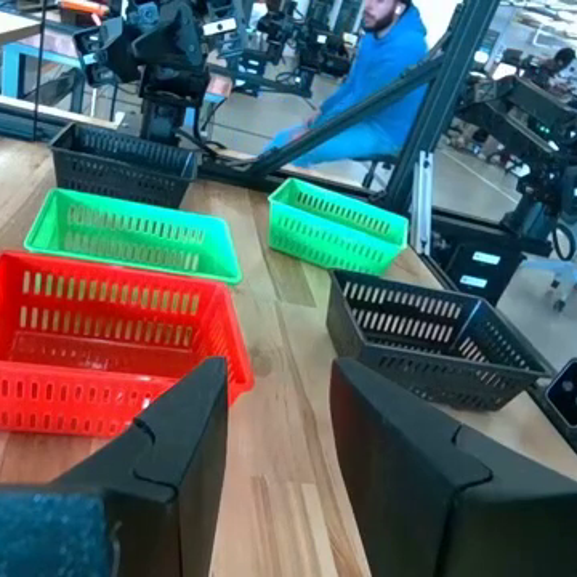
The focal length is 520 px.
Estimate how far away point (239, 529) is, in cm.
27.3
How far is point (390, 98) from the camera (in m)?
0.729
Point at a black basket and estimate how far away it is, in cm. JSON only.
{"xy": [435, 338], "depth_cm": 49.0}
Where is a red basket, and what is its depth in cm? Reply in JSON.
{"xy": [82, 335], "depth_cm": 36.9}
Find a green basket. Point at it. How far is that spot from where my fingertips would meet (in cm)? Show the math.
Where the fingertips would meet: at (289, 384), depth ≈ 11.0 cm
Green basket: at (330, 229), depth ≈ 55.6 cm
Forward = object depth - fingertip depth = 55.6 - 11.0 = 44.6 cm
Right of the fingertips ≈ 8.6 cm
Down from the fingertips ≈ -8.7 cm
Straight-line distance = √(forward² + right² + down²) = √(44.6² + 8.6² + (-8.7)²) = 46.2 cm
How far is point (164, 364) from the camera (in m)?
0.370
